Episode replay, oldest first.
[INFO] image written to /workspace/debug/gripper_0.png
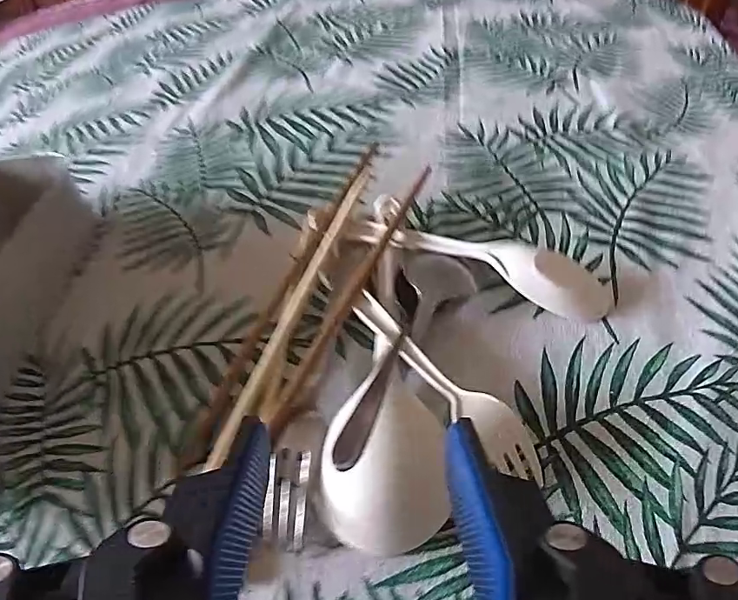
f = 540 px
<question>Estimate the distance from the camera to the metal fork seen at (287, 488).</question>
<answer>About 19.1 cm.</answer>
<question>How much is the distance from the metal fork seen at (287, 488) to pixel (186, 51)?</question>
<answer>About 47.4 cm.</answer>
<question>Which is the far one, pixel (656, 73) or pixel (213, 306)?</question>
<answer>Pixel (656, 73).</answer>
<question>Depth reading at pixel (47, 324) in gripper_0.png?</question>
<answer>About 26.7 cm.</answer>
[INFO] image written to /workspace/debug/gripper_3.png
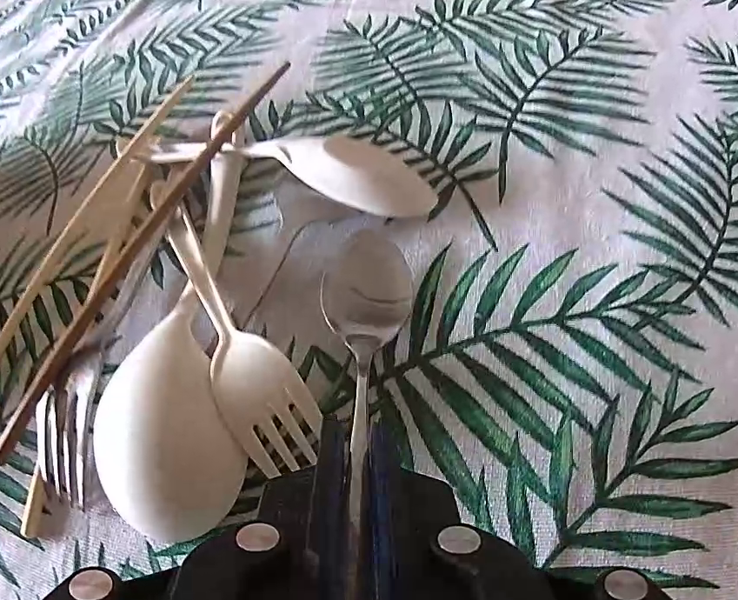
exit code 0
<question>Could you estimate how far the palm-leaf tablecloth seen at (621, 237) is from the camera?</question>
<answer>About 17.8 cm.</answer>
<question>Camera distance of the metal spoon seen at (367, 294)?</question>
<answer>About 17.1 cm.</answer>
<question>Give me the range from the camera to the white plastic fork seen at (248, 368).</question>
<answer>About 14.9 cm.</answer>
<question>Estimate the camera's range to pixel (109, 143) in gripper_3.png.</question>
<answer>About 26.1 cm.</answer>
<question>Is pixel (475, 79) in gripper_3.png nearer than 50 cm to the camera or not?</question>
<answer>Yes.</answer>
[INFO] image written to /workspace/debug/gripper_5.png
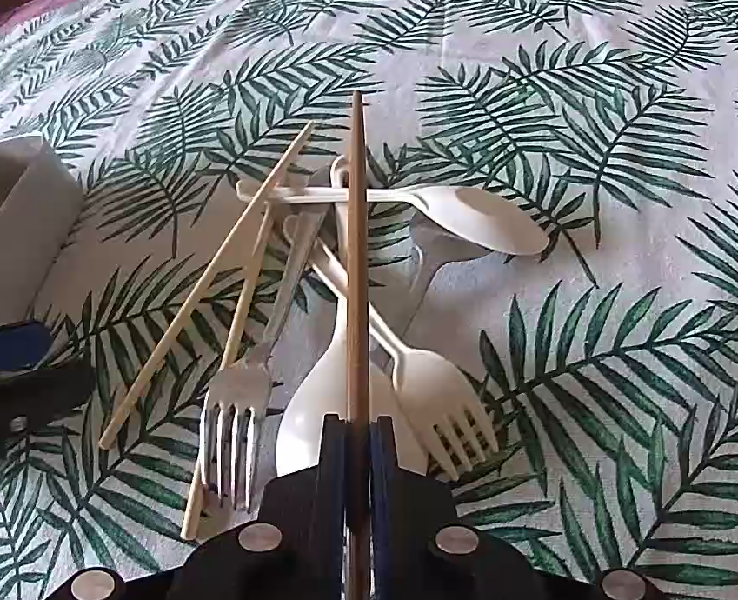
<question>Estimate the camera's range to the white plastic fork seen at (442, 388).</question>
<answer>About 18.1 cm.</answer>
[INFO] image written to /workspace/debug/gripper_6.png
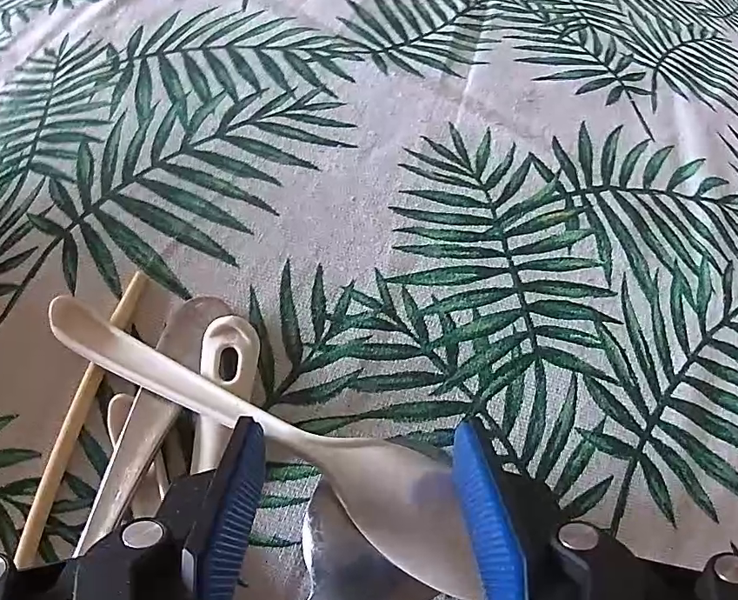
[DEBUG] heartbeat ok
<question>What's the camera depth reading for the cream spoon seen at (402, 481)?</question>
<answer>About 12.1 cm.</answer>
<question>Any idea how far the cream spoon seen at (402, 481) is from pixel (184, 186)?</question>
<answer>About 12.8 cm.</answer>
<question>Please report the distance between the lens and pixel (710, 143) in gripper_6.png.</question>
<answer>About 22.0 cm.</answer>
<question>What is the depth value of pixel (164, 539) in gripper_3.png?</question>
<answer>About 14.0 cm.</answer>
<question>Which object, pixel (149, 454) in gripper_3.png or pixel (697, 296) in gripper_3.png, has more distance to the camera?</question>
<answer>Pixel (697, 296) in gripper_3.png.</answer>
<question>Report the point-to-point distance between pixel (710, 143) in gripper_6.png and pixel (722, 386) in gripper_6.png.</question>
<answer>About 13.1 cm.</answer>
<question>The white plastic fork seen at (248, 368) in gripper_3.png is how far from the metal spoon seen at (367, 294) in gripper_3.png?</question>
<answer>About 4.5 cm.</answer>
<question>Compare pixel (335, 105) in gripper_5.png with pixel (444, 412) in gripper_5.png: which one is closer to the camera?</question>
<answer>Pixel (444, 412) in gripper_5.png.</answer>
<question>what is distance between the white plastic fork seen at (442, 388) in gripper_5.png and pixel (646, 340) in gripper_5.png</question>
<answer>About 8.9 cm.</answer>
